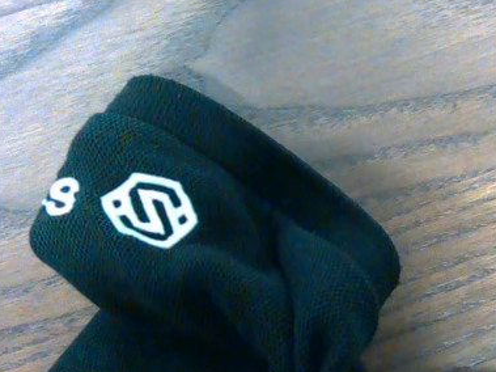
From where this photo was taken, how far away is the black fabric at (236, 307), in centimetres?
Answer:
Roughly 9.7 centimetres.
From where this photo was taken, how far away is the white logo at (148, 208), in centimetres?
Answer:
Roughly 9.8 centimetres.
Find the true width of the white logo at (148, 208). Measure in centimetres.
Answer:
About 1.7 centimetres.
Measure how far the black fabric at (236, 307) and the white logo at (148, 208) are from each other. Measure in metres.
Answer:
Around 0.030 metres, point to point.
